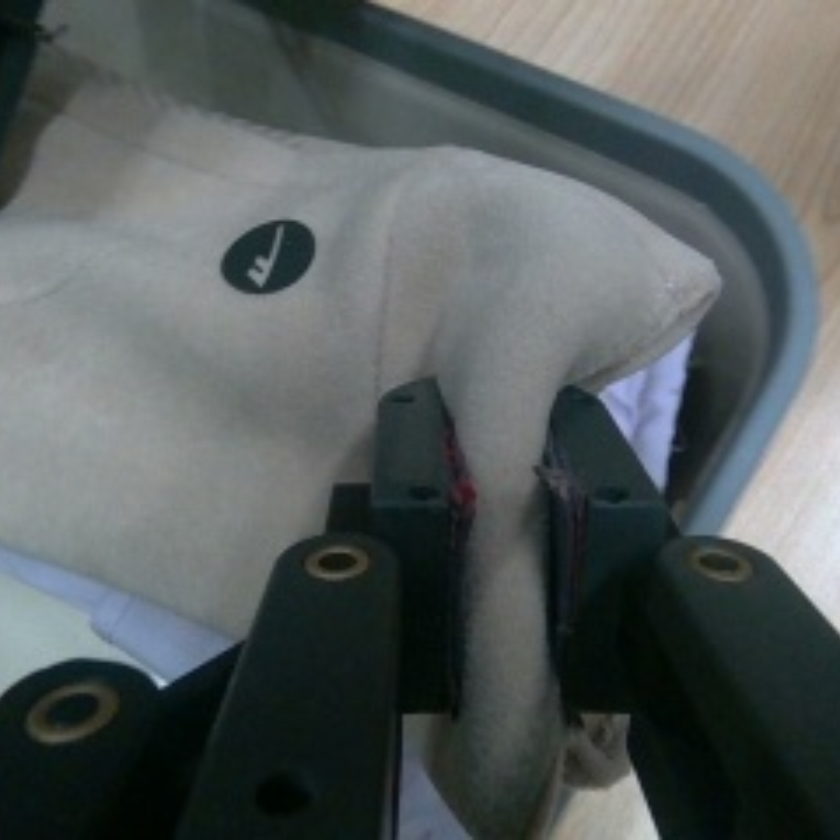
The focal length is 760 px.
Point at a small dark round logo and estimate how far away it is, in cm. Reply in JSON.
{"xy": [271, 253], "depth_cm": 13.1}
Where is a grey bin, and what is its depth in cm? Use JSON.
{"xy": [355, 75], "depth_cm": 17.2}
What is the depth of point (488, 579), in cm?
8.6
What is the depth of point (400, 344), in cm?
11.5
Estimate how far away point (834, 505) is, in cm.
19.4
